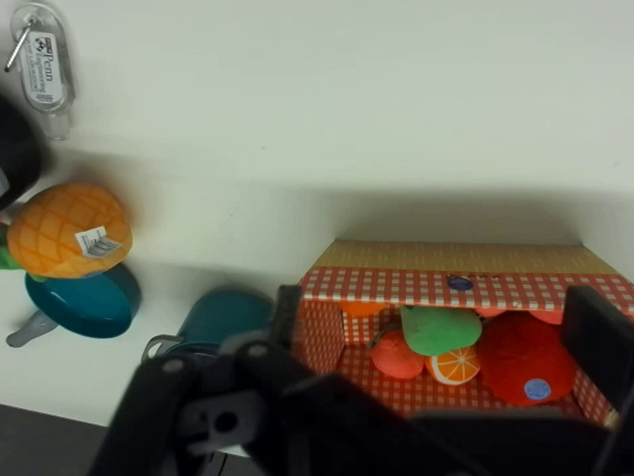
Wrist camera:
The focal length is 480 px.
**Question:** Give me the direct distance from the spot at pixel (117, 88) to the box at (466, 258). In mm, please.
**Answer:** approx. 316 mm

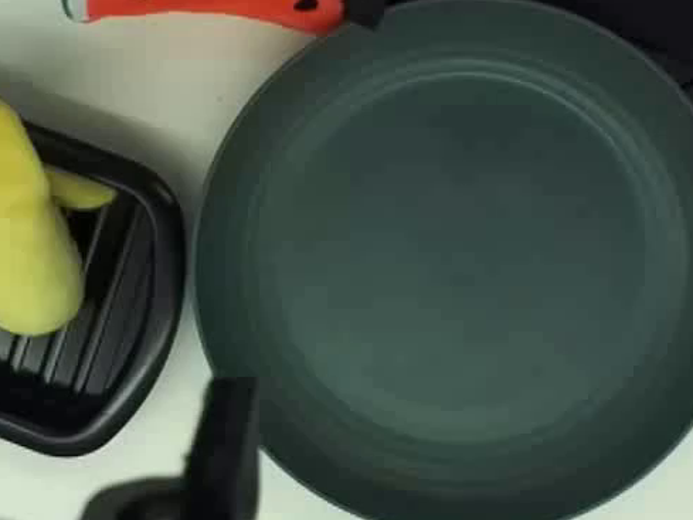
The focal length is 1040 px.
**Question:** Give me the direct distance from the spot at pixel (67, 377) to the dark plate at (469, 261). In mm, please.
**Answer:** approx. 213 mm

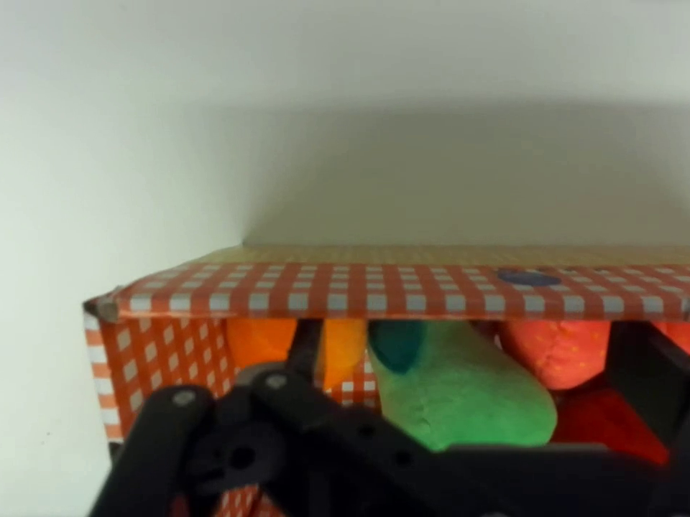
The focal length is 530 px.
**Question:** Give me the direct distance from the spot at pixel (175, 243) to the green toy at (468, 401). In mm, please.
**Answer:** approx. 145 mm

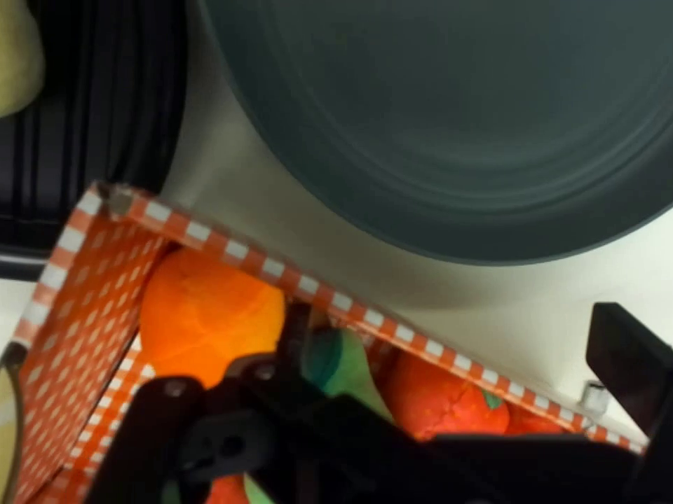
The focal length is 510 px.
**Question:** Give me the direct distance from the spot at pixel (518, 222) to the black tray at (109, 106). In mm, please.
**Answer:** approx. 176 mm

